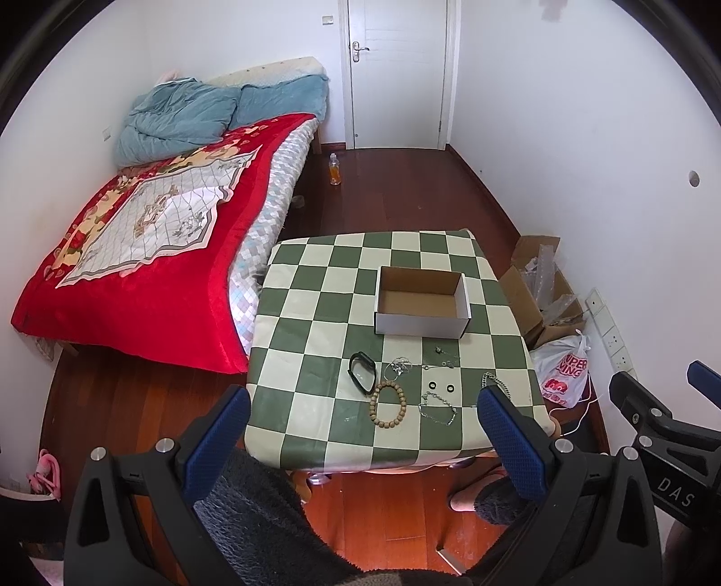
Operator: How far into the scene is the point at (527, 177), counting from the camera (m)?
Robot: 1.181 m
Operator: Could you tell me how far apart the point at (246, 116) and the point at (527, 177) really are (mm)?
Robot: 1975 mm
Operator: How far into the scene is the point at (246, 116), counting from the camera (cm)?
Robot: 161.1 cm
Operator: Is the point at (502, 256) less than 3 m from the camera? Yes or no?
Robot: yes
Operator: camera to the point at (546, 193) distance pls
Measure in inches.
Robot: 41.0 in
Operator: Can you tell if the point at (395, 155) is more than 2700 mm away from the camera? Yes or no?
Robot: no
